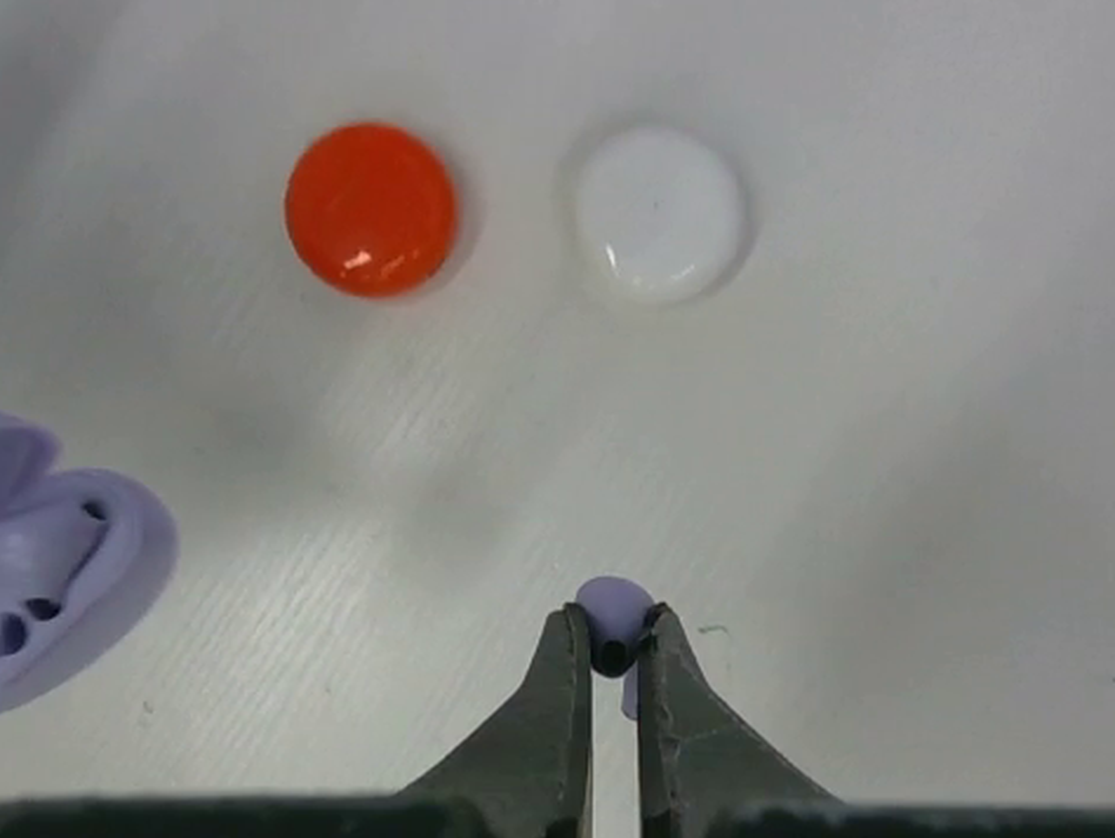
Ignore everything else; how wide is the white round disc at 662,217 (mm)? 46 millimeters
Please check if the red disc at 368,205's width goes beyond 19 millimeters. yes
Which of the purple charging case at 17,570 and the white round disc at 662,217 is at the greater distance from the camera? the white round disc
